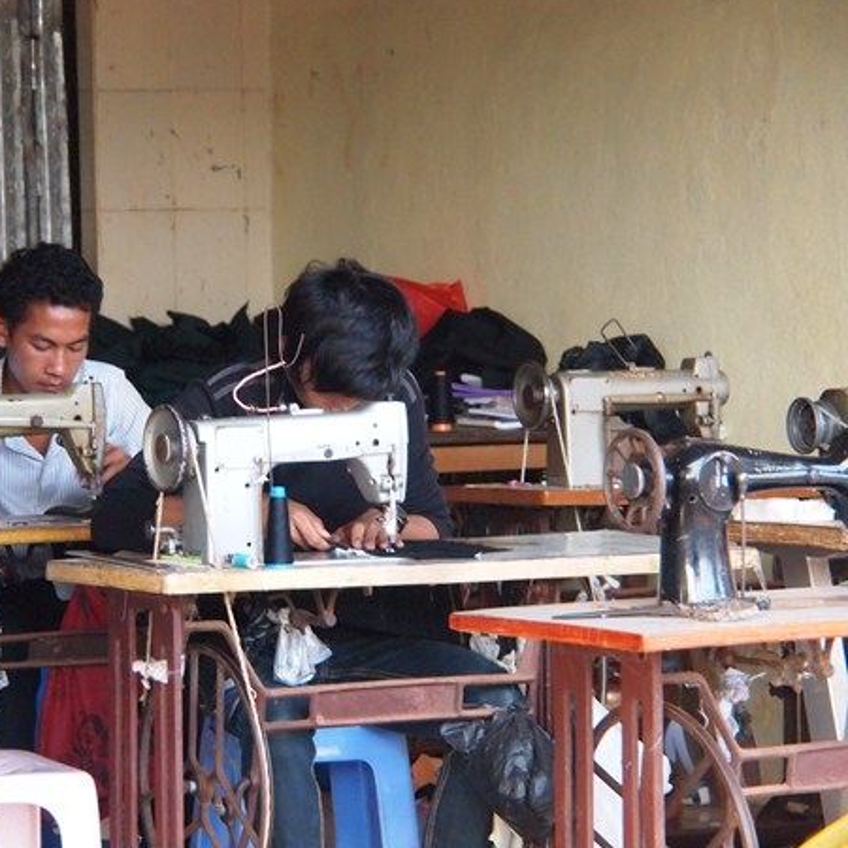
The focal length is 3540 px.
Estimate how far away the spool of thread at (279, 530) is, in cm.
581.9
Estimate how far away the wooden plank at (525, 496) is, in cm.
833.3
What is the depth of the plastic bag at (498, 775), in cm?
581.9
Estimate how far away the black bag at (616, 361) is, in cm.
901.8
